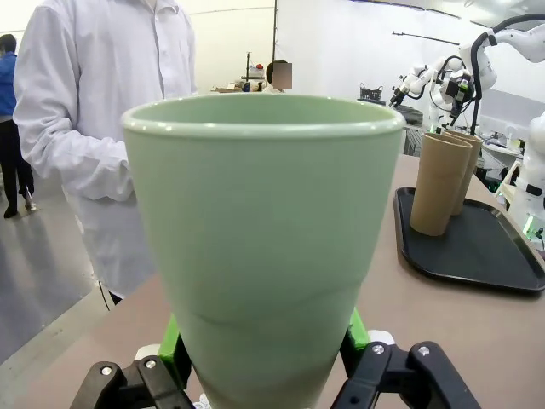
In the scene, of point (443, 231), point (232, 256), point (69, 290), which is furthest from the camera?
point (69, 290)

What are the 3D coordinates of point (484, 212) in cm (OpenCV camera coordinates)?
(48.6, 0.7, 57.3)

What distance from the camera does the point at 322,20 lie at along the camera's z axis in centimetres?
310.9

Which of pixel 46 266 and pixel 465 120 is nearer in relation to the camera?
pixel 46 266

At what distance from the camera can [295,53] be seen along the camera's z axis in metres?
3.347

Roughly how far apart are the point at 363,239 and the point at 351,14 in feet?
12.434

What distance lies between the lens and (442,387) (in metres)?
0.071

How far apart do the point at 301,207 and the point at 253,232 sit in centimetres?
1.1

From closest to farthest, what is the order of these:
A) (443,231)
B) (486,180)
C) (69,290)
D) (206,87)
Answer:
1. (443,231)
2. (69,290)
3. (486,180)
4. (206,87)

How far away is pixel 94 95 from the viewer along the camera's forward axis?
0.456 meters

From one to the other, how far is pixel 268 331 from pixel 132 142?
0.057 meters

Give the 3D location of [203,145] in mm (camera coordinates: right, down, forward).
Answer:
(-11, -11, 53)

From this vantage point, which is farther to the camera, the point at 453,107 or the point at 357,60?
the point at 357,60

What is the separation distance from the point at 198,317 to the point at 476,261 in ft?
1.531

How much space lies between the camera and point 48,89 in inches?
15.43

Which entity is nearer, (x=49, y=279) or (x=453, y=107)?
(x=453, y=107)

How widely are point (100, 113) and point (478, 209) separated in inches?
31.33

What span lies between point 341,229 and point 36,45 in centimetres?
56.1

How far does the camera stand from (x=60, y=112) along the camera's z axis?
1.401ft

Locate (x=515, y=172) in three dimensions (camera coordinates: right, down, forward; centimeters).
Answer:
(172.9, -25.8, 165.2)

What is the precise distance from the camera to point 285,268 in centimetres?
6.7

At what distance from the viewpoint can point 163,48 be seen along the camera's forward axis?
1.705 ft

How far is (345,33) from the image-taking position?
306.6cm
